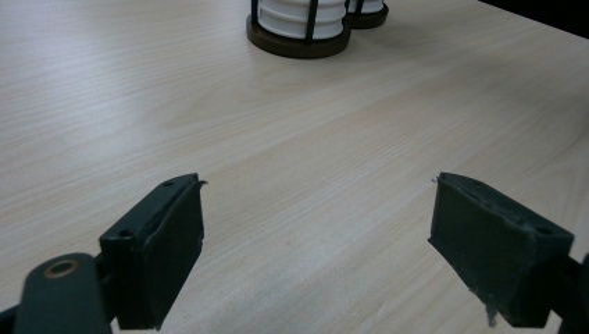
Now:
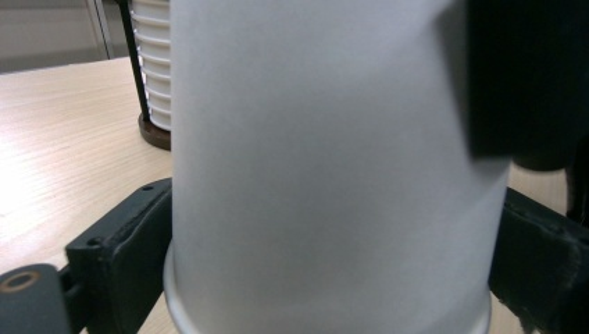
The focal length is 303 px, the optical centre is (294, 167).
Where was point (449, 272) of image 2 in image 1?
out of view
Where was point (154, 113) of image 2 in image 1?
[265, 16]
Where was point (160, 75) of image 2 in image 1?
out of view
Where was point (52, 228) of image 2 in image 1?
[184, 104]
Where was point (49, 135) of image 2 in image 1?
[168, 28]
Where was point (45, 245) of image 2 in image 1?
[181, 115]
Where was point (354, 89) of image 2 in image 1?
out of view
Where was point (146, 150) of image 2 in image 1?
[253, 52]
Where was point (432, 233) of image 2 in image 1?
out of view
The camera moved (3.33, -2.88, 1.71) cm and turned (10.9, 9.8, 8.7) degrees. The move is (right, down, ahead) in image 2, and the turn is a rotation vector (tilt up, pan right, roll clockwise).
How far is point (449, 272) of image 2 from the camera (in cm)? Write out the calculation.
In image 1: out of view, so can't triangulate
Depth ≈ 5.7 cm
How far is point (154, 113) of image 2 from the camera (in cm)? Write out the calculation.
In image 1: (265, 16)
Lens distortion: small
Without the rotation = (265, 16) rotated by (-10.9, -9.8, -8.7) degrees = (198, 88)
Disparity in x = 198 − 154 = 44 px
Pixels from centre = 198 − 294 = -96 px
Depth = (focal length × move right − pixels from centre × move ahead) / disparity = (303 × 3.33 − (-96) × 1.71) / 44 = (1008.99 − (-164.16)) / 44 = 1173.15 / 44 = 26.7 cm
